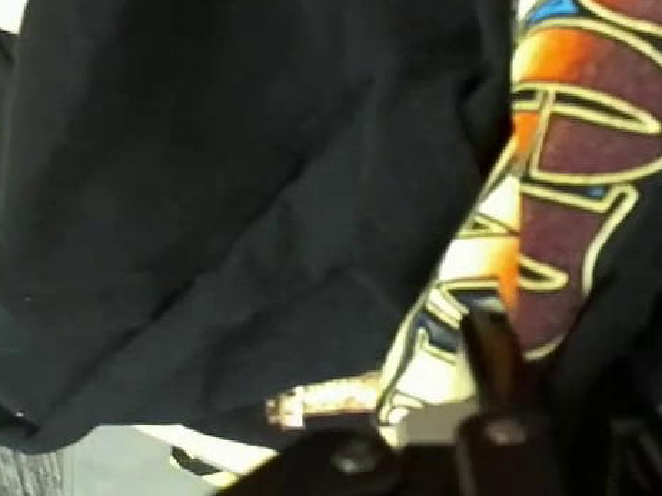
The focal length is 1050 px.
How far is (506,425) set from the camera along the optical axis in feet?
0.414

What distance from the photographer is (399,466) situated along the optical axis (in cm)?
11.9

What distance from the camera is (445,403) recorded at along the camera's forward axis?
15.1 centimetres

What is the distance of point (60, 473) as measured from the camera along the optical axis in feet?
7.530

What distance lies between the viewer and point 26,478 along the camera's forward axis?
2.366 meters

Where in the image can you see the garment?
(253, 76)

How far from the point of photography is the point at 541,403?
0.467 feet

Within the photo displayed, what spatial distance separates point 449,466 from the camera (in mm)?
126
